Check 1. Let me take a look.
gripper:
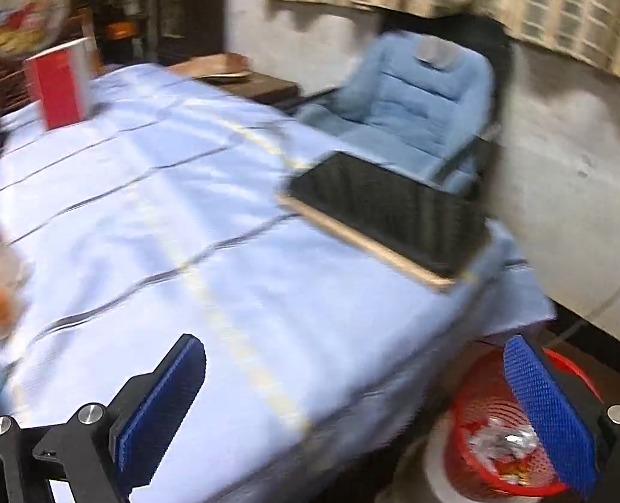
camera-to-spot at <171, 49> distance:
174.9 cm
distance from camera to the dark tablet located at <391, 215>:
27.2 cm
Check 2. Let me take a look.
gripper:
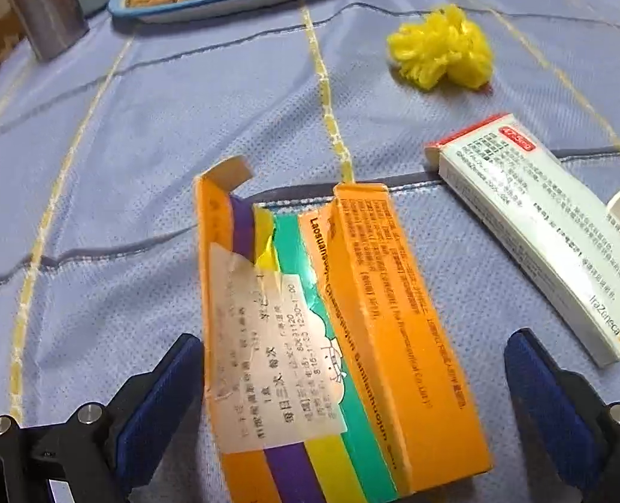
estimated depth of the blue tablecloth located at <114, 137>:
18.6 cm
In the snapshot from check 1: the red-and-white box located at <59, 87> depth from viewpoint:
47.7 cm
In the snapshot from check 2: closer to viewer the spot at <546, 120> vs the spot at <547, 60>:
the spot at <546, 120>
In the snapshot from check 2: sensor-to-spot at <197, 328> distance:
12.3 cm
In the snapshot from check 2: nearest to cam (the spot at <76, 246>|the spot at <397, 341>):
the spot at <397, 341>
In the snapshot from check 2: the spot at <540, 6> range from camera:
23.5 cm
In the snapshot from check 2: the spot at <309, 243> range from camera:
12.9 cm
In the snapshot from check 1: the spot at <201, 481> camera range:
14.6 cm
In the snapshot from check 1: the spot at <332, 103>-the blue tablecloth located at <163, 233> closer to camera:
the blue tablecloth located at <163, 233>
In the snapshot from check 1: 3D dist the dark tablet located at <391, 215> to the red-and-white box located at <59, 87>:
59.3 cm
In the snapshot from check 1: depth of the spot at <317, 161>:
33.5 cm
